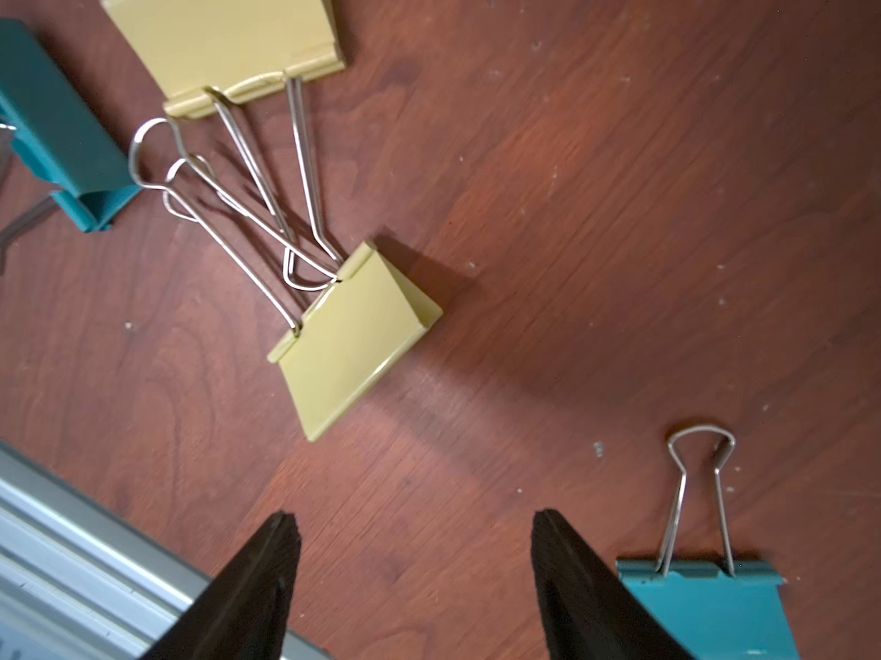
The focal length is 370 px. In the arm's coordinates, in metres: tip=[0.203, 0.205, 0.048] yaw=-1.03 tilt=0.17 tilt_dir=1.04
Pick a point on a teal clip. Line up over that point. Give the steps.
Teal clip: at (718, 608)
Spot straight below the gripper: (430, 435)
Offset right in the picture ≈ 0.103 m
Offset up in the picture ≈ -0.051 m
Picture right, in the arm's axes = (cos(yaw), sin(yaw)) = (cos(-1.03), sin(-1.03)) = (0.515, -0.857)
Picture up, in the arm's axes = (-sin(yaw), cos(yaw)) = (0.857, 0.515)
Move = offset right × picture right + offset up × picture up = 0.103 × (0.515, -0.857) + (-0.051) × (0.857, 0.515) = (0.009, -0.115) m
Goal = tip + move = (0.203, 0.205) + (0.009, -0.115) = (0.212, 0.090) m
Distance to move = √(0.009² + (-0.115)²) = 0.115 m
Already lined up (within 0.02 m)? 0.115 ≥ 0.02, so no
